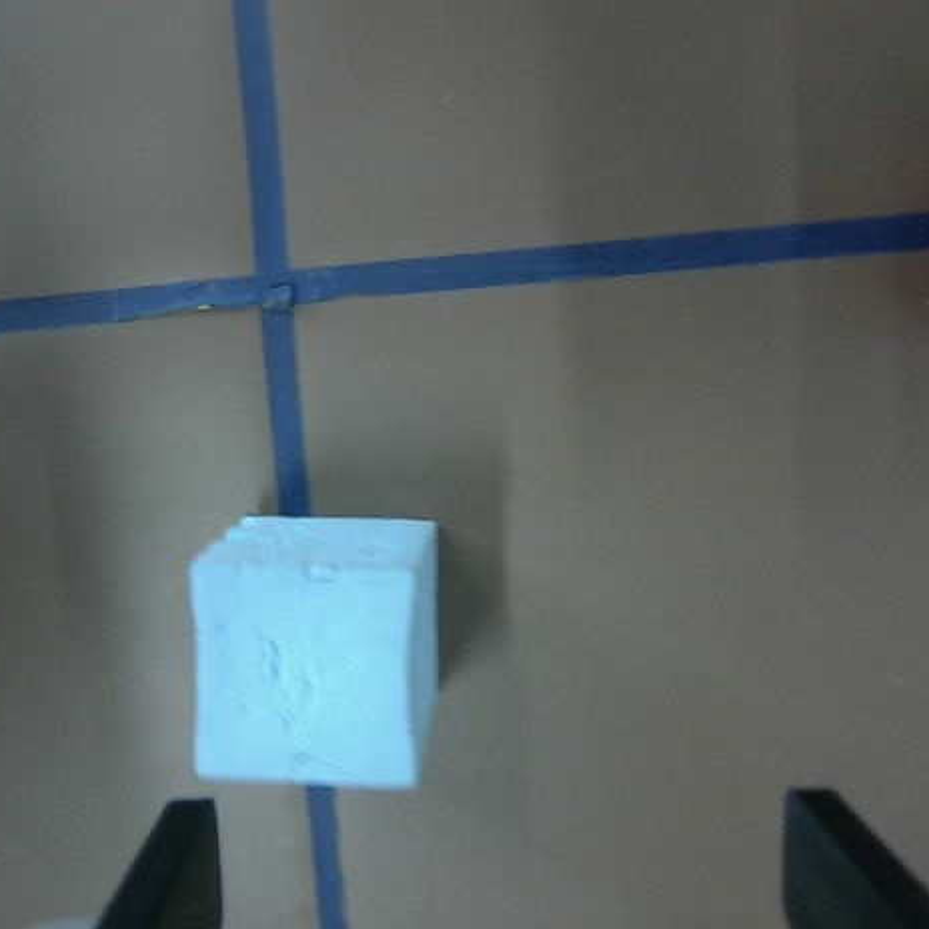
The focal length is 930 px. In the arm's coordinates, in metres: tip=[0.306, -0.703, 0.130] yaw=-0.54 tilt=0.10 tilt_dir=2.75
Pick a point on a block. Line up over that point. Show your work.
Block: at (313, 609)
Going straight down, the gripper lands at: (505, 613)
Gap right in the image ≈ -0.047 m
Gap up in the image ≈ 0.017 m
Image right, in the arm's axes = (cos(yaw), sin(yaw)) = (cos(-0.54), sin(-0.54)) = (0.858, -0.514)
Image up, in the arm's axes = (-sin(yaw), cos(yaw)) = (0.514, 0.858)
Move = gap right × image right + gap up × image up = -0.047 × (0.858, -0.514) + 0.017 × (0.514, 0.858) = (-0.032, 0.039) m
Goal = tip + move = (0.306, -0.703) + (-0.032, 0.039) = (0.274, -0.664) m
Length of the move = √((-0.032)² + 0.039²) = 0.050 m
Lined up to begin with (within 0.02 m)? 0.050 ≥ 0.02, so no
